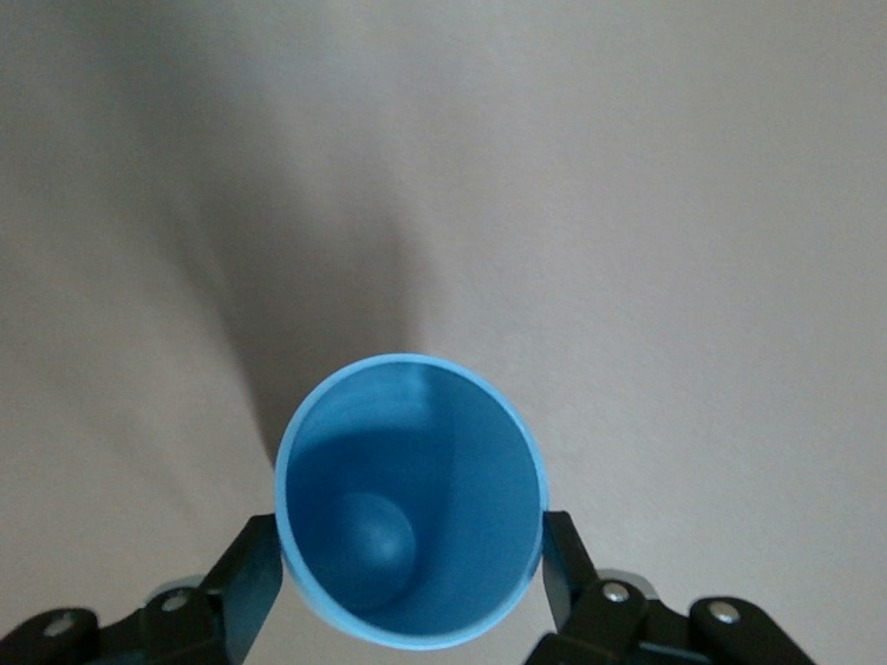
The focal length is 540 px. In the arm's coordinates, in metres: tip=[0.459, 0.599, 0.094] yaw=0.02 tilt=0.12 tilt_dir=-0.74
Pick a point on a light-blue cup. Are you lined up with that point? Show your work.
Light-blue cup: pixel (410, 491)
Spot straight below the gripper: (411, 529)
Error right in the image: about 0.001 m
Error up in the image: about -0.008 m (measured in the arm's xy plane; from this camera angle, the point appears above the landing spot)
Image right, in the arm's axes = (cos(yaw), sin(yaw)) = (cos(0.02), sin(0.02)) = (1.000, 0.020)
Image up, in the arm's axes = (-sin(yaw), cos(yaw)) = (-0.020, 1.000)
Move = error right * image right + error up * image up = 0.001 * (1.000, 0.020) + (-0.008) * (-0.020, 1.000) = (0.001, -0.008) m
Goal = tip + move = (0.459, 0.599) + (0.001, -0.008) = (0.460, 0.591) m
Length of the move = sqrt(0.001^2 + (-0.008)^2) = 0.008 m
Lined up (within 0.02 m)? 0.008 < 0.02, so yes
